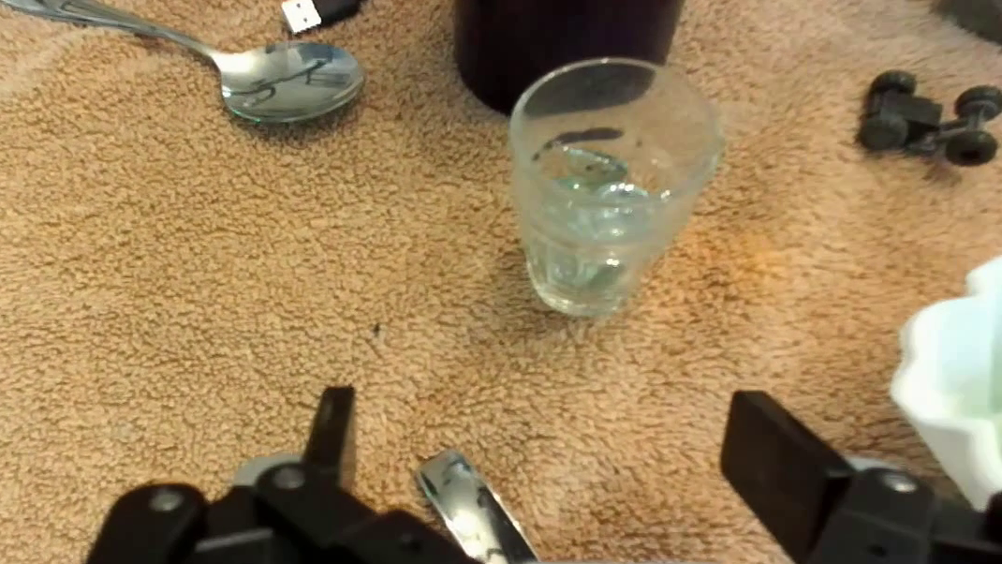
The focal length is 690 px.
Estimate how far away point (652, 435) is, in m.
0.196
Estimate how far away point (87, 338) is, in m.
0.225
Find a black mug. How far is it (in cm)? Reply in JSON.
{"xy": [521, 38], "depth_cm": 22.5}
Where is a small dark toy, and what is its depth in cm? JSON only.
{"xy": [904, 127], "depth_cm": 22.3}
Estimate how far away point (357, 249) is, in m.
0.234
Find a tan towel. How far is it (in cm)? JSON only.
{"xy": [134, 265], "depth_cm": 23.7}
